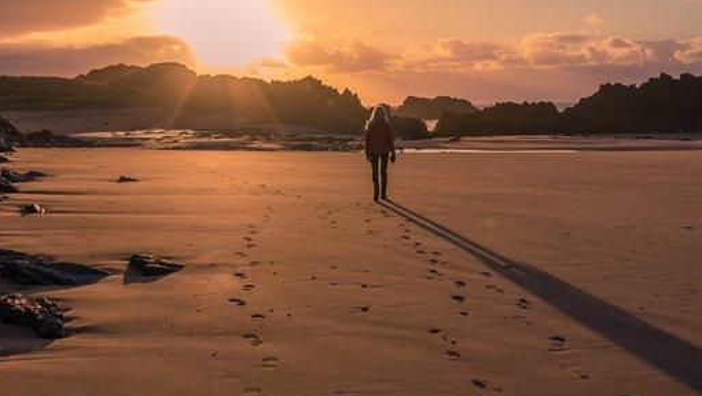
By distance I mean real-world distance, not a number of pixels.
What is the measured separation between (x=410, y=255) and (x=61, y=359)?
17.7ft

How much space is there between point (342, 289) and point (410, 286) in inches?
31.2

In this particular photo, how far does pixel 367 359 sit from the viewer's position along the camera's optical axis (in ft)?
18.3

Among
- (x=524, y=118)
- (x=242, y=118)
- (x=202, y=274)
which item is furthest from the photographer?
(x=242, y=118)

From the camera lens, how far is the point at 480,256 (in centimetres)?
983

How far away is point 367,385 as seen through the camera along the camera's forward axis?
16.6 ft

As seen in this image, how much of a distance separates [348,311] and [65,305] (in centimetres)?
259

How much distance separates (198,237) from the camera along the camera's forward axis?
33.7ft

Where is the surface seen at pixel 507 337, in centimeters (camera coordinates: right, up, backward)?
(137, -121, -625)

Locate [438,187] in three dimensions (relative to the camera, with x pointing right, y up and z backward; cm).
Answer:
(233, 28, -1869)

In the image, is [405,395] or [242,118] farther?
[242,118]

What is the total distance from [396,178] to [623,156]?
1303 centimetres

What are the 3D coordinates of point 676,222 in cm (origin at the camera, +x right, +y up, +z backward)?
(583, -42, -1265)

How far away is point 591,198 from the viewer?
52.6ft

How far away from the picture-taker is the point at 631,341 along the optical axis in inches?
244

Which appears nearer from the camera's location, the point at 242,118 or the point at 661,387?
the point at 661,387

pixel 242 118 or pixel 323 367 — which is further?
pixel 242 118

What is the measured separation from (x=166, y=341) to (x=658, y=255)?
7.09 metres

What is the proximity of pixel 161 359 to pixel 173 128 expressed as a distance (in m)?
50.0

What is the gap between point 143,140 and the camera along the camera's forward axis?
39446mm

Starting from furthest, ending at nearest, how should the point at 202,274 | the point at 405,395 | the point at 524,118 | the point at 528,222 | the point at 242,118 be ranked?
the point at 242,118 > the point at 524,118 > the point at 528,222 > the point at 202,274 > the point at 405,395

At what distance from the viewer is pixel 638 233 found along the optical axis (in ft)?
38.0

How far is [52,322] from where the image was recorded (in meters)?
5.78
